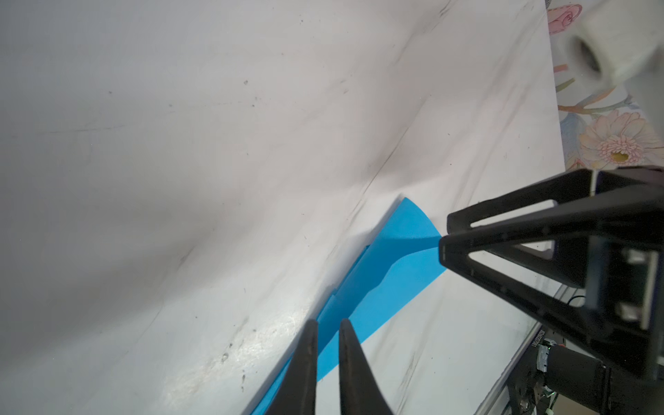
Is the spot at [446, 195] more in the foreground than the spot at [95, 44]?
No.

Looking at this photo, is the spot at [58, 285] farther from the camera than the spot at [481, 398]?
No.

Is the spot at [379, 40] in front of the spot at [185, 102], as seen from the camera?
No.

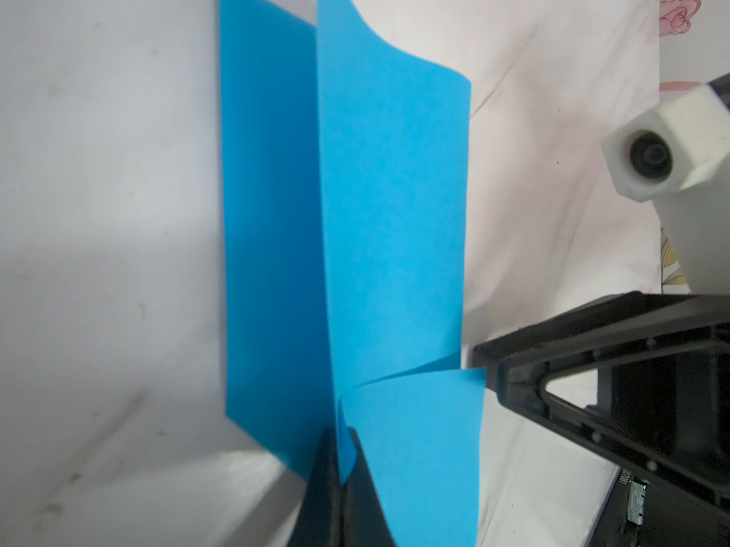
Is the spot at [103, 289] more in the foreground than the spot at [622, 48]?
Yes.

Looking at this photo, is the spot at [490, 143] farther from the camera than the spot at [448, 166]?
Yes.

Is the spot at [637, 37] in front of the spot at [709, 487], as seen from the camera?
No.

